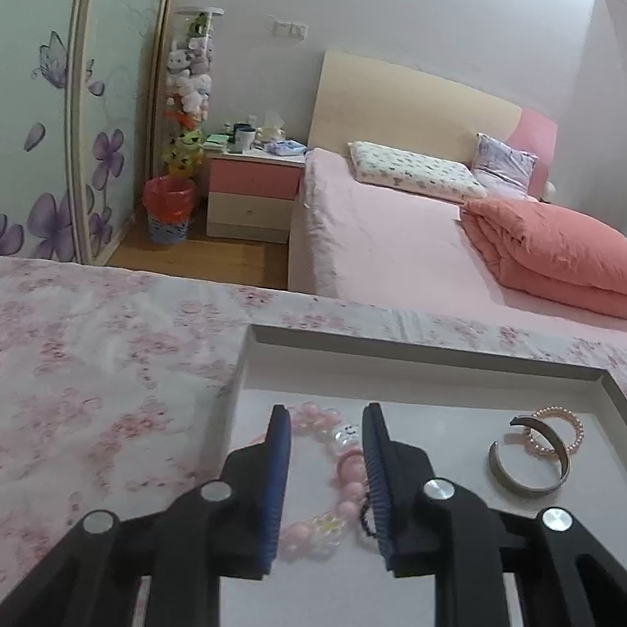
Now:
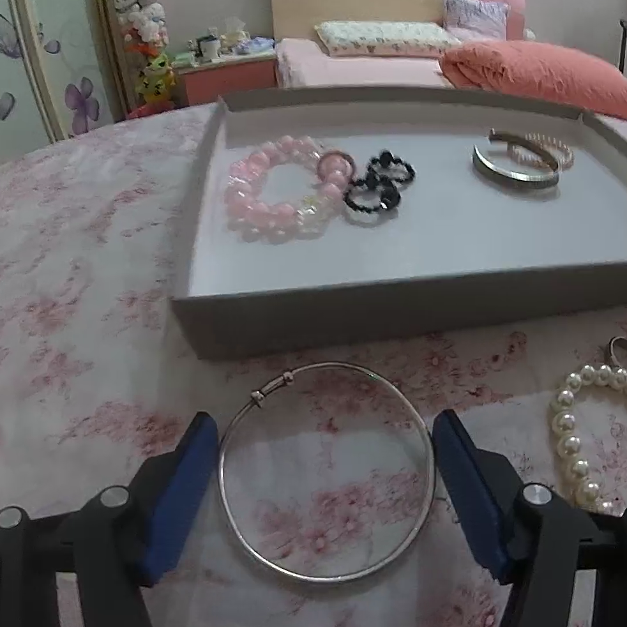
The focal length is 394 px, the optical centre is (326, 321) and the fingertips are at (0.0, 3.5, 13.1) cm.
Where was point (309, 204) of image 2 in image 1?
[325, 528]
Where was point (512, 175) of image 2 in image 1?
[523, 484]
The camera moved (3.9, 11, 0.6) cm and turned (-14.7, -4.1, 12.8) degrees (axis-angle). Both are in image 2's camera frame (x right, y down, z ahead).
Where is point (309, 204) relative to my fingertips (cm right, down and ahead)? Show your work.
Match in image 1: (325, 528)
Lens distortion: too large to triangulate
Estimated depth ≈ 19.4 cm
Right of the camera ≈ -0.9 cm
Down from the camera ≈ -6.0 cm
Offset = (right, down, depth) − fingertips = (-0.9, -6.0, 19.4) − (0.0, 3.5, 13.1) = (-0.9, -9.5, 6.3) cm
Would the fingertips close on that exact spot? no
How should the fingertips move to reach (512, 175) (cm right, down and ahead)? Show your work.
Match in image 1: (523, 484)
Lens distortion: too large to triangulate
Estimated depth ≈ 21.7 cm
Right of the camera ≈ 11.8 cm
Down from the camera ≈ -9.3 cm
Offset = (right, down, depth) − fingertips = (11.8, -9.3, 21.7) − (0.0, 3.5, 13.1) = (11.8, -12.8, 8.6) cm
Would the fingertips close on that exact spot? no
